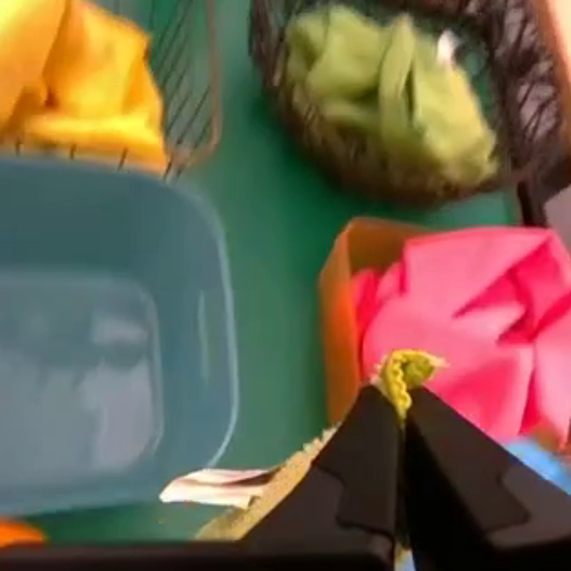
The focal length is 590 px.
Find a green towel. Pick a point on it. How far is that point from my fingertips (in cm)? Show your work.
Where the fingertips would meet: at (388, 428), depth ≈ 10.9 cm
Green towel: at (393, 92), depth ≈ 45.9 cm
Forward = object depth - fingertip depth = 45.9 - 10.9 = 35.0 cm
Right of the fingertips ≈ 3.8 cm
Down from the fingertips ≈ -20.2 cm
Distance = sqrt(forward^2 + right^2 + down^2) = sqrt(35.0^2 + 3.8^2 + (-20.2)^2) = 40.6 cm
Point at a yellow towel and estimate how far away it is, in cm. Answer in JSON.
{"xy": [11, 70], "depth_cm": 33.6}
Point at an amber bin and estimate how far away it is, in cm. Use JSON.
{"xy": [367, 245], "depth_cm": 49.7}
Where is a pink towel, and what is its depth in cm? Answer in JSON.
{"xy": [477, 300], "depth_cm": 48.5}
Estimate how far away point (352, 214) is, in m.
0.562
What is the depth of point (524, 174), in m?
0.513
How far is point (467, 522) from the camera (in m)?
0.064
